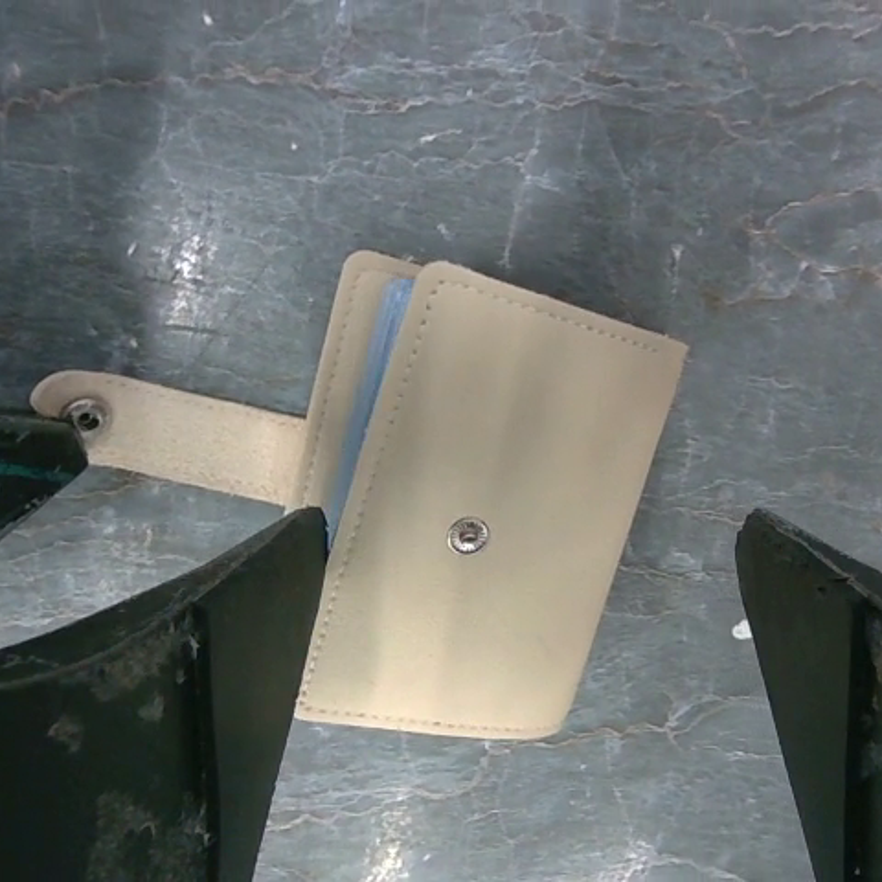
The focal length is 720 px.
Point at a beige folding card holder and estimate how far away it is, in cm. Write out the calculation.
Position in the image: (520, 412)
Edge pixels: (43, 380), (615, 571)
Apparent size = √((615 - 43)² + (571 - 380)²) = 603 px
Actual size ≈ 13.7 cm
Distance from the camera = focal length · actual size / apparent size = 720 · 13.7 / 603 = 16.4 cm
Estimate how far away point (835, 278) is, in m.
0.188
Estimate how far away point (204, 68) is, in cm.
15.1
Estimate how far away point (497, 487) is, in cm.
16.1
